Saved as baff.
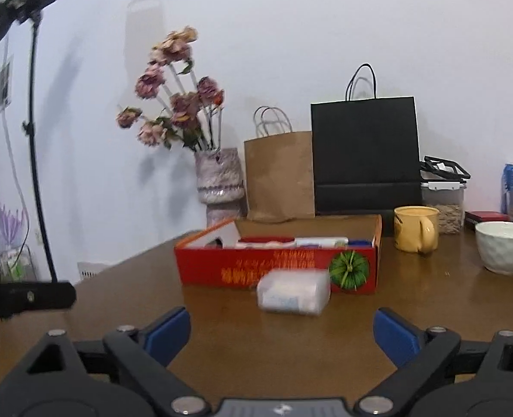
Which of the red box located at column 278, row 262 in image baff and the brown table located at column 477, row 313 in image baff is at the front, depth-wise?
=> The brown table.
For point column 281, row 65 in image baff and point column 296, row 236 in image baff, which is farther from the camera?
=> Point column 281, row 65 in image baff.
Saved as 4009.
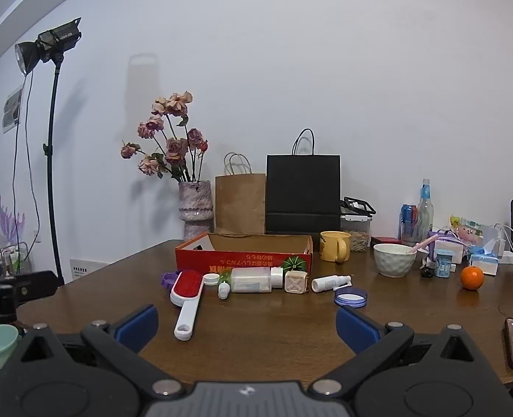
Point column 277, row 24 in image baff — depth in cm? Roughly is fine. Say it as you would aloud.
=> Eighty-two centimetres.
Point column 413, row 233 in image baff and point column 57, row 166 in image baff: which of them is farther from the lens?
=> Point column 57, row 166 in image baff.
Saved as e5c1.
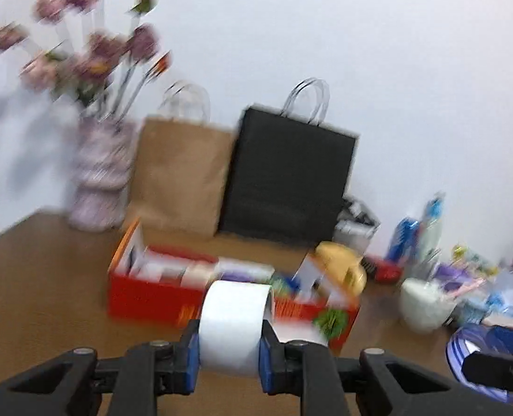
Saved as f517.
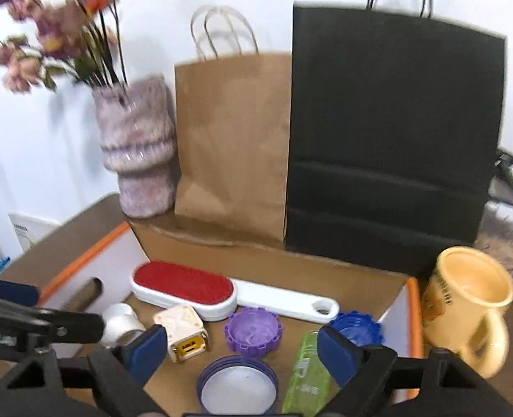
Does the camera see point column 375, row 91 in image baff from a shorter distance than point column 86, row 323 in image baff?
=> No.
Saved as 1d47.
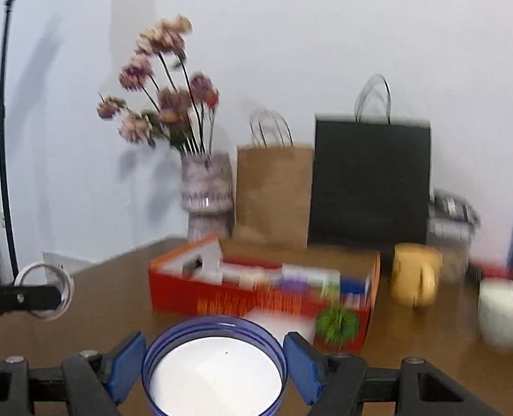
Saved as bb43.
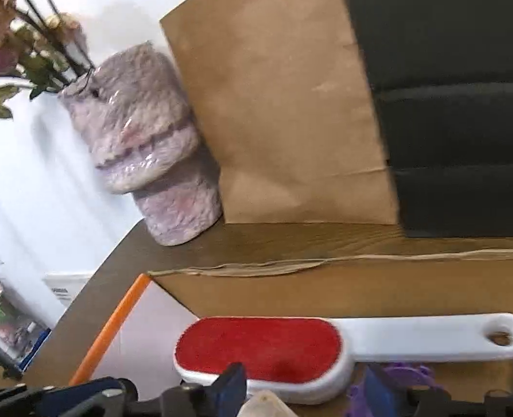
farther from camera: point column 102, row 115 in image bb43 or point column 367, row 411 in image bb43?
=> Point column 102, row 115 in image bb43.
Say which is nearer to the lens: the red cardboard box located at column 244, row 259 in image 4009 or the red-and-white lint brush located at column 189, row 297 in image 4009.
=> The red-and-white lint brush.
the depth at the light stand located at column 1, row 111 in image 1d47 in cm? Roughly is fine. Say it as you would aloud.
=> Seventy-nine centimetres.
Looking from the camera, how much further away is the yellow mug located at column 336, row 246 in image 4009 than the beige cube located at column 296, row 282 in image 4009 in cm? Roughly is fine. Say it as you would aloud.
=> Twenty-two centimetres.
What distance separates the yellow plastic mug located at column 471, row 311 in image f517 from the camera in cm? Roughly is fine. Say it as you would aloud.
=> Twenty-two centimetres.
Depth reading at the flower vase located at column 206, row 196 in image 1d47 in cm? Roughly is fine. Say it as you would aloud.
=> Eighty-two centimetres.
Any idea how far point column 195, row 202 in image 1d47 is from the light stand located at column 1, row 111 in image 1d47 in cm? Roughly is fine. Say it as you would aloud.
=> Sixty-eight centimetres.
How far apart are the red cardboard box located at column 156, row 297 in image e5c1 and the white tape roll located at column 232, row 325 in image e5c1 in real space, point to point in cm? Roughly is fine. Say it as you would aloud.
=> Twenty-eight centimetres.
